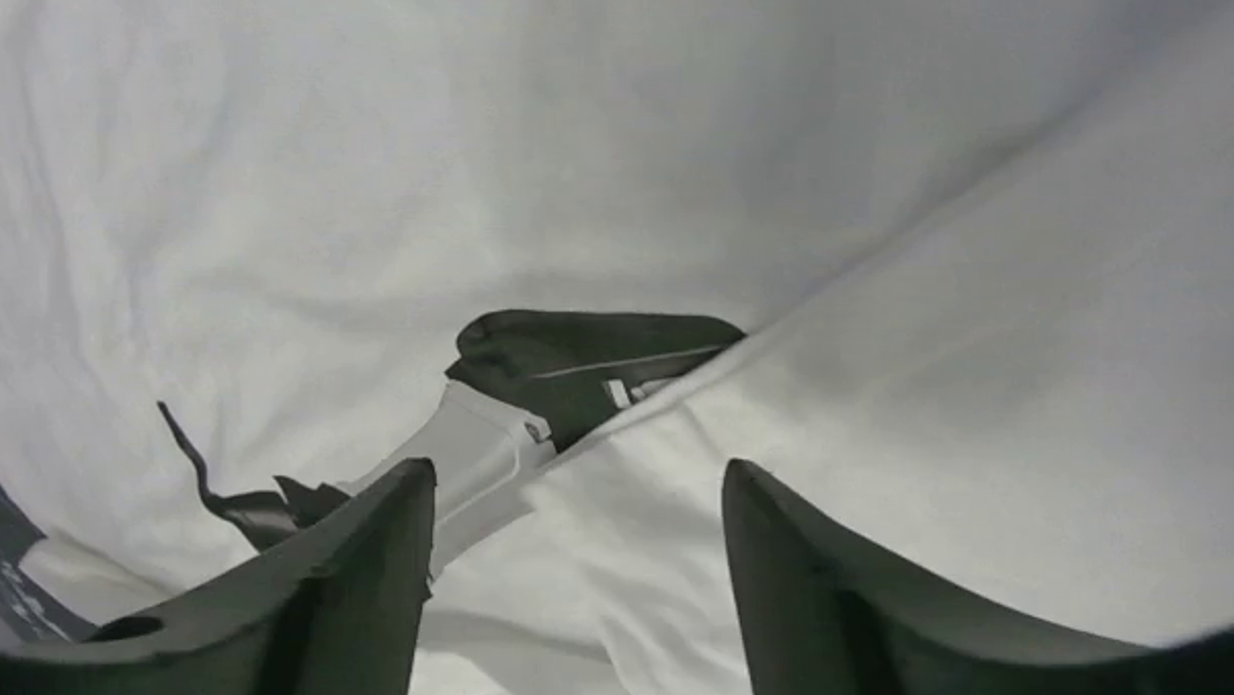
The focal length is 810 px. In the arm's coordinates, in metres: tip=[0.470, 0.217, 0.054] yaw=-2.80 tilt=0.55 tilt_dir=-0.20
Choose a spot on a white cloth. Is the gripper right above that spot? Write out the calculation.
White cloth: pixel (265, 126)
Spot straight below the gripper: (661, 368)
Gap right in the image ~ -0.103 m
Gap up in the image ~ 0.041 m
Image right, in the arm's axes = (cos(yaw), sin(yaw)) = (cos(-2.80), sin(-2.80)) = (-0.942, -0.335)
Image up, in the arm's axes = (-sin(yaw), cos(yaw)) = (0.335, -0.942)
Move = gap right * image right + gap up * image up = -0.103 * (-0.942, -0.335) + 0.041 * (0.335, -0.942) = (0.111, -0.004) m
Goal = tip + move = (0.470, 0.217) + (0.111, -0.004) = (0.581, 0.213) m
Length of the move = sqrt(0.111**2 + (-0.004)**2) = 0.111 m
Lined up (within 0.02 m)? 0.111 >= 0.02, so no
